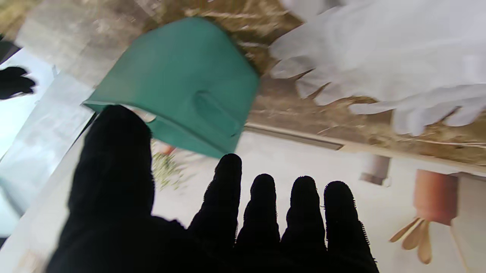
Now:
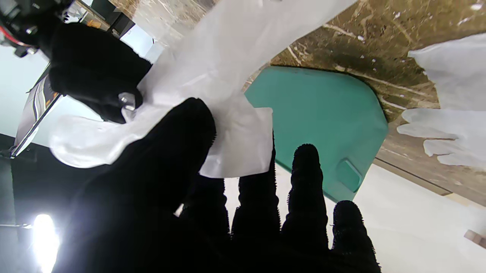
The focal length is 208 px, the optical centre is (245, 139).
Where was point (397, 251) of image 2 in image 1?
hidden
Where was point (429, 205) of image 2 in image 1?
[329, 160]
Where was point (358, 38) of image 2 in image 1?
out of view
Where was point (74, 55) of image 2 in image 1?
out of view
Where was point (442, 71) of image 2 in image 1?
out of view
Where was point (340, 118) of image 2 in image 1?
[191, 51]
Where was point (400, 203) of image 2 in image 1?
[306, 166]
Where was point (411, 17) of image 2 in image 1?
out of view
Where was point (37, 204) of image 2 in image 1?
out of view
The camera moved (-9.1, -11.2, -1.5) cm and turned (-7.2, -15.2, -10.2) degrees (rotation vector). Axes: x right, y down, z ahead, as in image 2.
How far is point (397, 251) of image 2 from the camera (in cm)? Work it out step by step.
Same point in image 1: hidden, so can't triangulate
Estimated depth ≈ 46.6 cm
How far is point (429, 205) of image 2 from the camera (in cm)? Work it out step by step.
Same point in image 1: (329, 160)
Lens distortion: small
Without the rotation = (329, 160) rotated by (7.2, 15.2, 10.2) degrees = (397, 157)
Disparity in y = 157 - 205 = -48 px
Pixels from centre = 157 - 139 = 18 px
Depth = (focal length × move down - pixels from centre × move ahead) / disparity = (208 × (-11.2) - 18 × (-1.5)) / (-48) = (-2329.6 - (-27)) / (-48) = -2302.6 / (-48) = 48.0 cm
